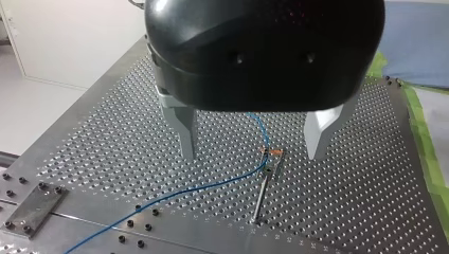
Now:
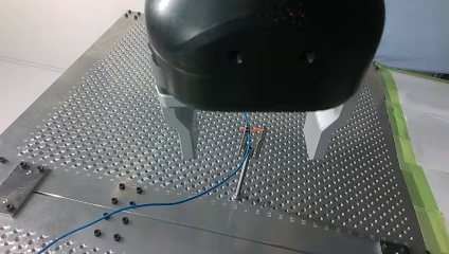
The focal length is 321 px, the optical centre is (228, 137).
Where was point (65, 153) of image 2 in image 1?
[83, 174]
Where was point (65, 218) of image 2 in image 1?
[81, 241]
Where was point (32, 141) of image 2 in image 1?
[51, 161]
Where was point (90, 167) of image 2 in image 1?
[107, 188]
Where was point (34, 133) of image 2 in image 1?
[53, 154]
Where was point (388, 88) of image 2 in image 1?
[411, 106]
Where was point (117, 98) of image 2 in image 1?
[135, 118]
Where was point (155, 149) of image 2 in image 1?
[172, 170]
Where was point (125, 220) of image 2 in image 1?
[141, 244]
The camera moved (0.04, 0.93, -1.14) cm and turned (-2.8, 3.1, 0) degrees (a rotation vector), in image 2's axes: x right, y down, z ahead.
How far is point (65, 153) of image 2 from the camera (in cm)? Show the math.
Match in image 1: (83, 174)
Lens distortion: small
Without the rotation = (83, 174) rotated by (2.8, -3.1, 0) degrees = (62, 159)
Shift in y = 159 - 153 = 6 px, too small to triangulate
Estimated depth ≈ 58.8 cm
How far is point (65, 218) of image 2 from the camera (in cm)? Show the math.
Match in image 1: (81, 241)
Lens distortion: small
Without the rotation = (81, 241) rotated by (2.8, -3.1, 0) degrees = (62, 226)
Shift in y = 226 - 218 = 8 px, too small to triangulate
Estimated depth ≈ 49.6 cm
